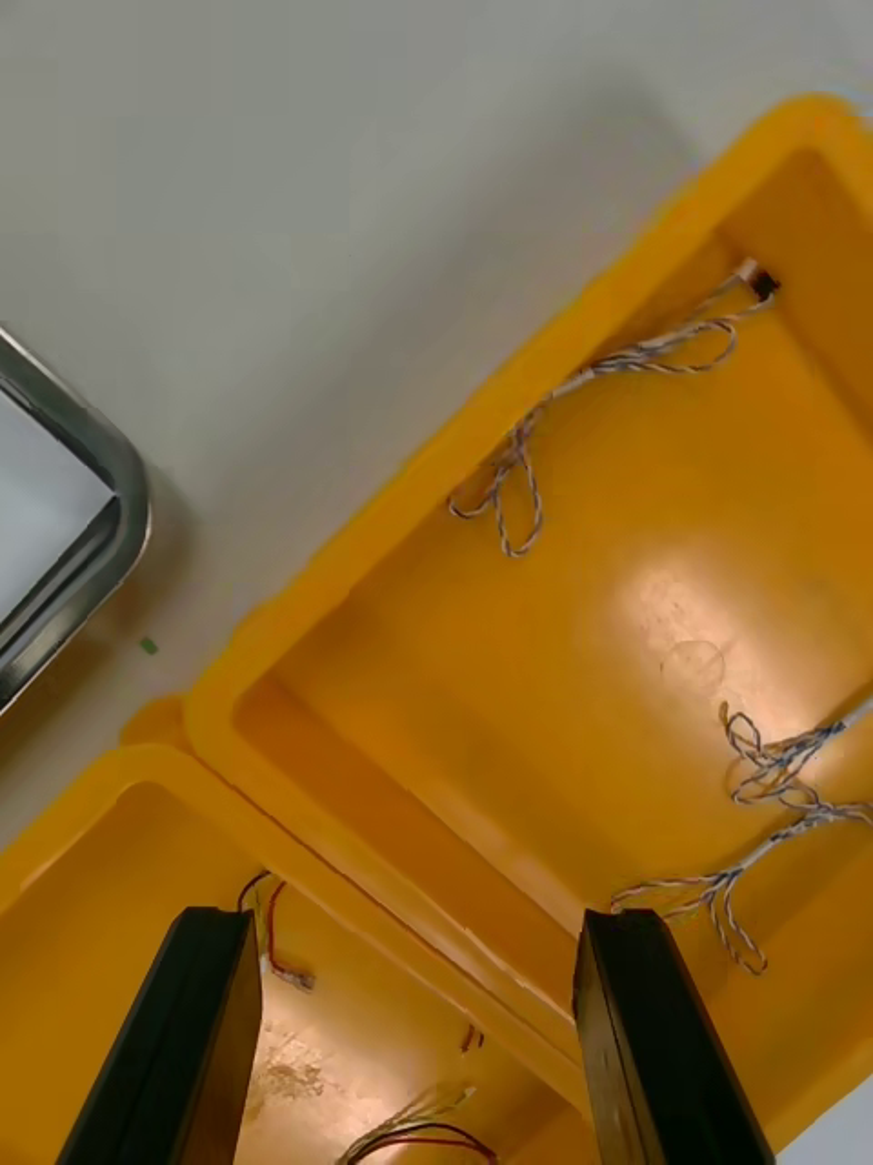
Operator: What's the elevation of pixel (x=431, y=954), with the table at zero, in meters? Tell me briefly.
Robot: Its height is 0.066 meters.
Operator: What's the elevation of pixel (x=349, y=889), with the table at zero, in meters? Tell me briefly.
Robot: It's 0.066 meters up.
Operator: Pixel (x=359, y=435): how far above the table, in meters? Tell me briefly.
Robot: It's 0.000 meters up.
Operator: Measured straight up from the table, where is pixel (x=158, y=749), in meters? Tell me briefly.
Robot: Its height is 0.066 meters.
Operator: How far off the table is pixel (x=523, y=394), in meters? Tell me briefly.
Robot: It's 0.066 meters up.
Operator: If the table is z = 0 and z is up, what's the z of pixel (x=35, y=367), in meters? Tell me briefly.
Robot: It's 0.018 meters up.
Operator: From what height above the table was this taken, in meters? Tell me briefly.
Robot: It's 0.304 meters up.
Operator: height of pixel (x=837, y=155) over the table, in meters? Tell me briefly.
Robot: It's 0.065 meters up.
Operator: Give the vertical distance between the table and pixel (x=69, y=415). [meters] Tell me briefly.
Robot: It's 0.019 meters up.
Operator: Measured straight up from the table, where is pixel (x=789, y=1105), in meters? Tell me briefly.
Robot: Its height is 0.063 meters.
